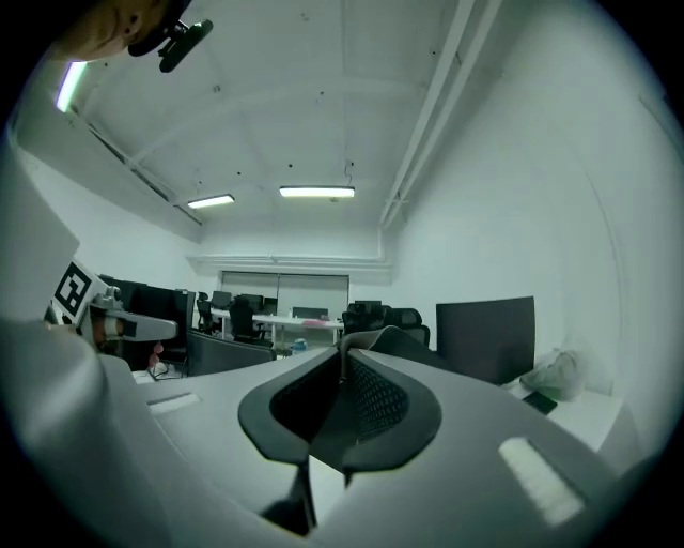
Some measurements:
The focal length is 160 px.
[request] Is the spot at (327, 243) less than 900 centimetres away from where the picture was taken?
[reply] Yep
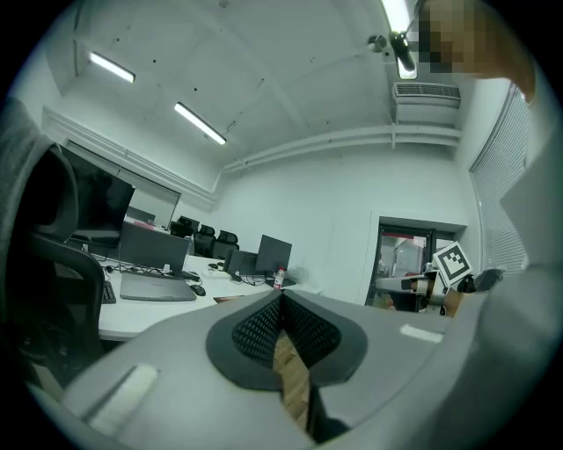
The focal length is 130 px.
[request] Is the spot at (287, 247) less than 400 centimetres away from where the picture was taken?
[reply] Yep
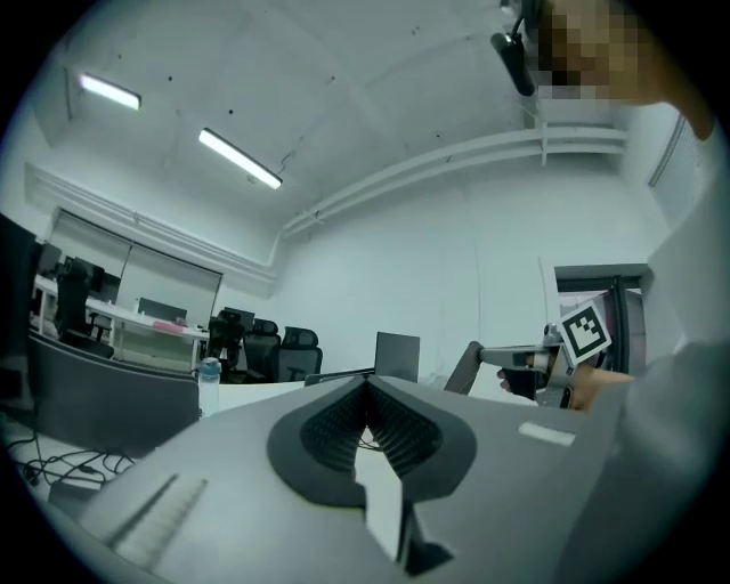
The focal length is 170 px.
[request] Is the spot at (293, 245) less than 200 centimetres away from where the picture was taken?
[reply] Nope
